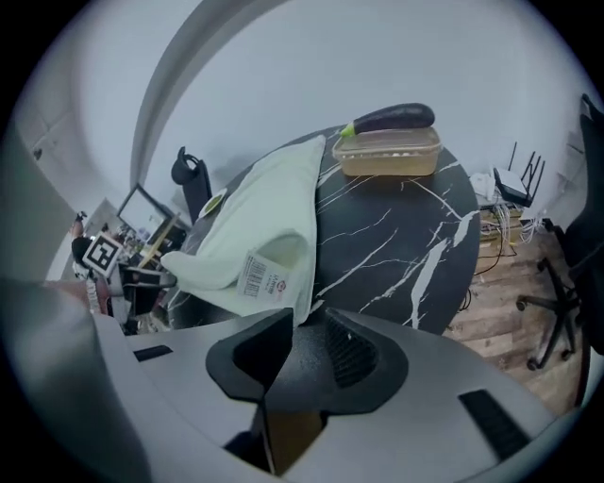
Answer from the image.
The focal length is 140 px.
Of the surface at (226, 198) and the surface at (322, 333), the more distant from the viewpoint is the surface at (226, 198).
The distance from the surface at (226, 198) to the surface at (394, 170) is 51.8 cm.
Of the surface at (293, 208) and the surface at (191, 217), nearest the camera position is the surface at (293, 208).
Out of the surface at (418, 274) and the surface at (394, 170), the one further from the camera is the surface at (394, 170).
The surface at (417, 299) is at a depth of 9.3 cm.
